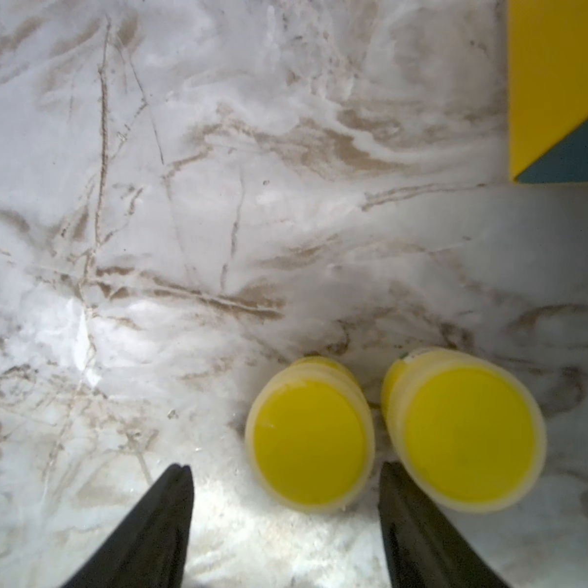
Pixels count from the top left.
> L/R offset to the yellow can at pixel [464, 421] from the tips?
For the yellow can at pixel [464, 421]: 4 centimeters to the right.
